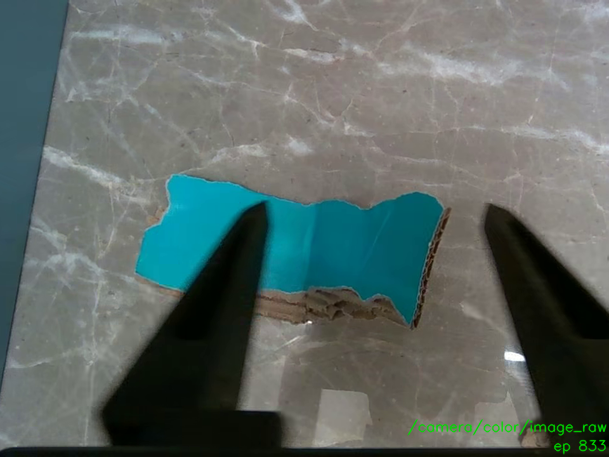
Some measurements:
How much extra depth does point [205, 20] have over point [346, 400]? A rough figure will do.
33 mm
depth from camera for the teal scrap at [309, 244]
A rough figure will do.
155 mm
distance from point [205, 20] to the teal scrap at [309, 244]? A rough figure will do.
105 mm
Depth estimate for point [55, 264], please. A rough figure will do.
173 mm
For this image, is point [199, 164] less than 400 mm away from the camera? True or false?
true
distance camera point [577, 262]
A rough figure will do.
136 mm
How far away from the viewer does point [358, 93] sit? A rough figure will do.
160 mm
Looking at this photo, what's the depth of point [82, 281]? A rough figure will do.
170 mm
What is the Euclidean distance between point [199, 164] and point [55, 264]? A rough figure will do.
70 mm
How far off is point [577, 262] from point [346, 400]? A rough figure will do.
95 mm
